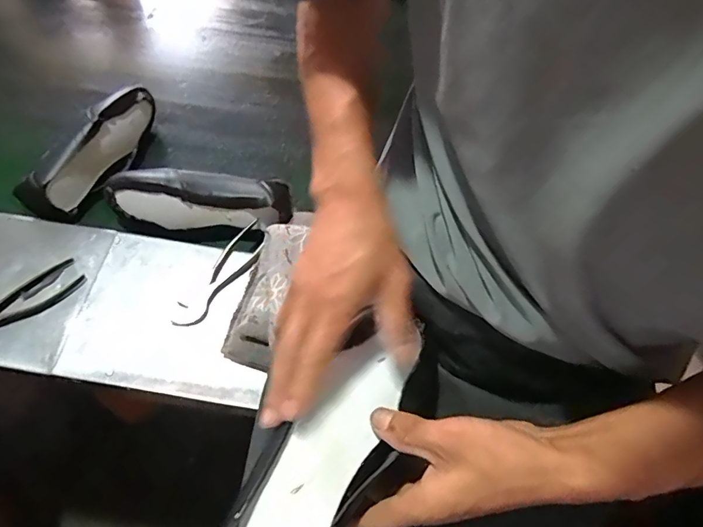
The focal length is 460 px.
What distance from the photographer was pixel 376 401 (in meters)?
0.374

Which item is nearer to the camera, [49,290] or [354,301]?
[354,301]

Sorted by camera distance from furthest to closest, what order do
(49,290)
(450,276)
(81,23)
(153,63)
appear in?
1. (81,23)
2. (153,63)
3. (49,290)
4. (450,276)

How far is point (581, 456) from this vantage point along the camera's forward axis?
320 millimetres

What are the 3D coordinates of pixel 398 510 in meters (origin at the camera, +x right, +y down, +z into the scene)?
(0.033, 0.180, 0.335)

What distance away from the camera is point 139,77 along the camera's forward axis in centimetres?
89.5

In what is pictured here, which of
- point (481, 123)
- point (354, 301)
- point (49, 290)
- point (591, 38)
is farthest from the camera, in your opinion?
point (49, 290)

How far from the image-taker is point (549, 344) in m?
0.377

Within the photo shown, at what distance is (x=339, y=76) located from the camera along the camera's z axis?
37.9 cm

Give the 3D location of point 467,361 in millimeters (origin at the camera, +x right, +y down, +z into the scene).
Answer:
(106, 91, 430)

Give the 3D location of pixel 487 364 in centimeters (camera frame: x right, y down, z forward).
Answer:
(12.2, 9.2, 42.4)

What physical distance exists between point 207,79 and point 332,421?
813 mm

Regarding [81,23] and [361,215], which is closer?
[361,215]

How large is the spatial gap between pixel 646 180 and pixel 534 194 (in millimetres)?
62

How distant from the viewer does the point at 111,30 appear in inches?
48.43

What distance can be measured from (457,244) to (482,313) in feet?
0.193

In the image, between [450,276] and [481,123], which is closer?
[481,123]

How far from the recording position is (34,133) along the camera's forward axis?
0.831 m

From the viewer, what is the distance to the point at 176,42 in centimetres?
98.1

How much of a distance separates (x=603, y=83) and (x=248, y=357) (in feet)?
1.567

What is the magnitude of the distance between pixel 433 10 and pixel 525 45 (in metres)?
0.074

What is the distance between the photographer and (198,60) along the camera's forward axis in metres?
0.956

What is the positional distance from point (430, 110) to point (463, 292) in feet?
0.475
